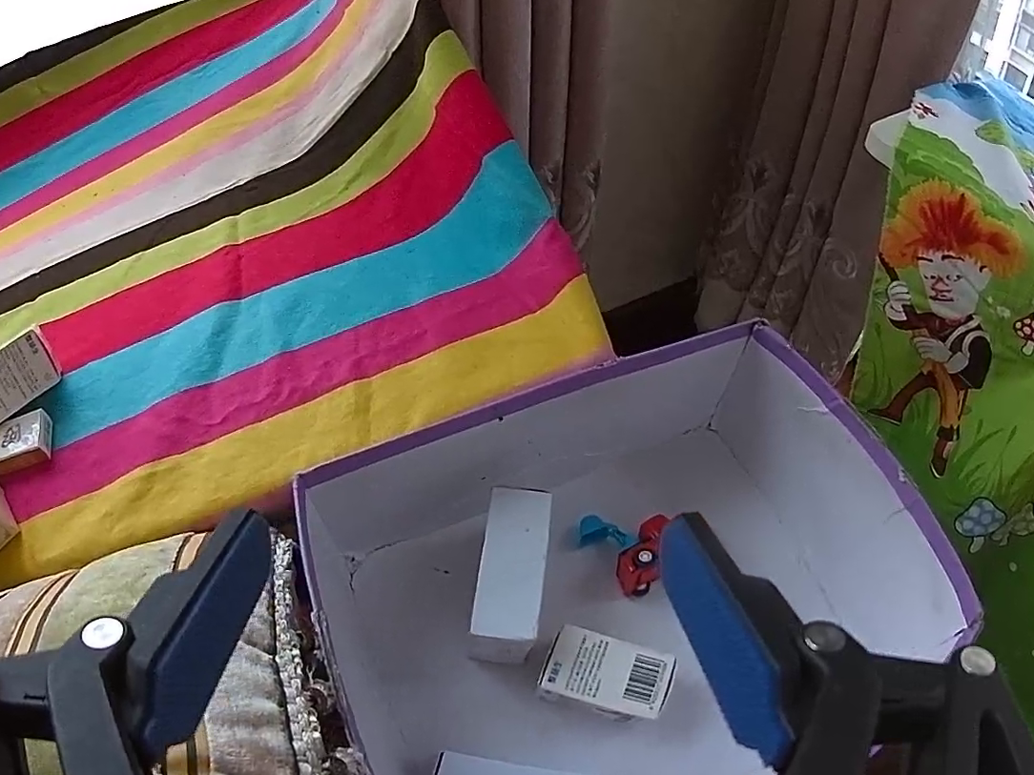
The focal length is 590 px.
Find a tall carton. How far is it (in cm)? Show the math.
Position in the image: (508, 573)
Opposite edges: (478, 569), (544, 579)
Size in pixels = sqrt((544 - 478)^2 + (579 - 569)^2) = 67 px
True size: about 3.4 cm
Depth = focal length * true size / size in pixels = 590 * 3.4 / 67 = 29.9 cm
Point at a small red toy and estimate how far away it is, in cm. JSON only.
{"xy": [640, 559], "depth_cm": 32.3}
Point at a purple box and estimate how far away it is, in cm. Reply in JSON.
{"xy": [926, 525], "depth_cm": 24.3}
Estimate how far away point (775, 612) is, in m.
0.074
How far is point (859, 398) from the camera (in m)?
0.486
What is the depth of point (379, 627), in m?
0.325
